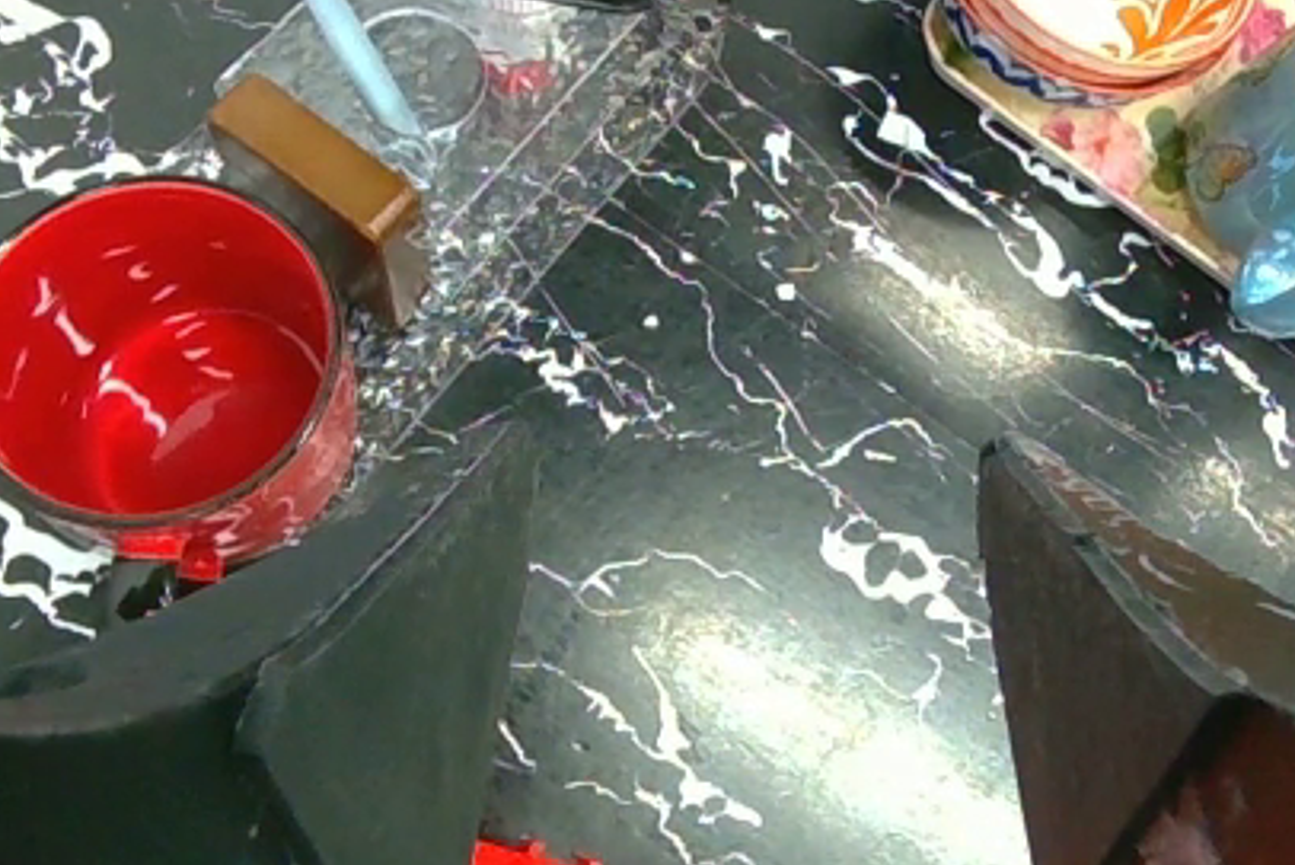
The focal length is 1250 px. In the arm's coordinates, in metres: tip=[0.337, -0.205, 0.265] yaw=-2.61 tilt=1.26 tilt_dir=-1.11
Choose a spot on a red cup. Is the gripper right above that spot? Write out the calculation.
Red cup: pixel (148, 362)
Going straight down, the gripper lands at: (592, 675)
Gap right in the image ≈ -0.137 m
Gap up in the image ≈ 0.083 m
Image right, in the arm's axes = (cos(yaw), sin(yaw)) = (cos(-2.61), sin(-2.61)) = (-0.862, -0.507)
Image up, in the arm's axes = (-sin(yaw), cos(yaw)) = (0.507, -0.862)
Move = gap right × image right + gap up × image up = -0.137 × (-0.862, -0.507) + 0.083 × (0.507, -0.862) = (0.160, -0.002) m
Target = tip + move = (0.337, -0.205) + (0.160, -0.002) = (0.497, -0.207) m
Length of the move = √(0.160² + (-0.002)²) = 0.160 m
Lined up (within 0.02 m)? 0.160 ≥ 0.02, so no
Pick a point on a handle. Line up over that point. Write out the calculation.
Handle: pixel (1277, 304)
Going straight down, the gripper lands at: (592, 675)
Gap right in the image ≈ 0.215 m
Gap up in the image ≈ 0.119 m
Image right, in the arm's axes = (cos(yaw), sin(yaw)) = (cos(-2.61), sin(-2.61)) = (-0.862, -0.507)
Image up, in the arm's axes = (-sin(yaw), cos(yaw)) = (0.507, -0.862)
Move = gap right × image right + gap up × image up = 0.215 × (-0.862, -0.507) + 0.119 × (0.507, -0.862) = (-0.125, -0.212) m
Target = tip + move = (0.337, -0.205) + (-0.125, -0.212) = (0.212, -0.417) m
Length of the move = √((-0.125)² + (-0.212)²) = 0.246 m
Lined up to begin with (within 0.02 m)? 0.246 ≥ 0.02, so no
